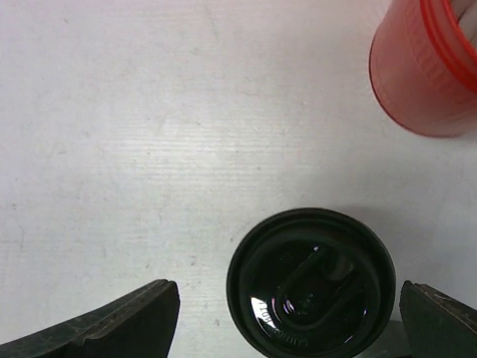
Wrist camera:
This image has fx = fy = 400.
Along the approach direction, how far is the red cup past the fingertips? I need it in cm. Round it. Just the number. 8
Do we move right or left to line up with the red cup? right
